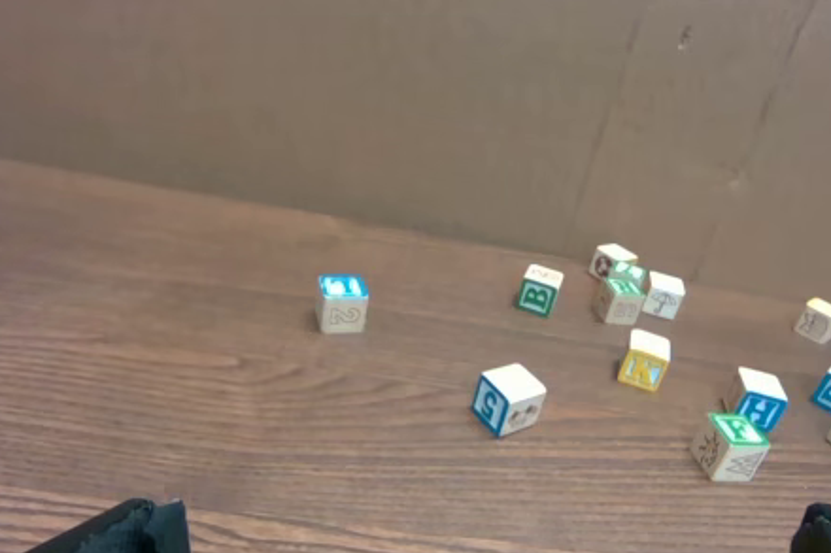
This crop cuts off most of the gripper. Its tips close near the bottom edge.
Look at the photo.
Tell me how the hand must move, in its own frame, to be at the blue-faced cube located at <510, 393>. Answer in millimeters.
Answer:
Right by 26 mm, then down by 128 mm, then forward by 239 mm.
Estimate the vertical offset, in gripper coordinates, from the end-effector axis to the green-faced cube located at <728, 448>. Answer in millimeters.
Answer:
Down by 161 mm.
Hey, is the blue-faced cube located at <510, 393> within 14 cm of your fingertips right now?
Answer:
No.
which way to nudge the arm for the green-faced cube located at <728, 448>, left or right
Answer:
Right.
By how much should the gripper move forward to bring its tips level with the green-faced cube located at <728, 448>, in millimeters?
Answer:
229 mm.
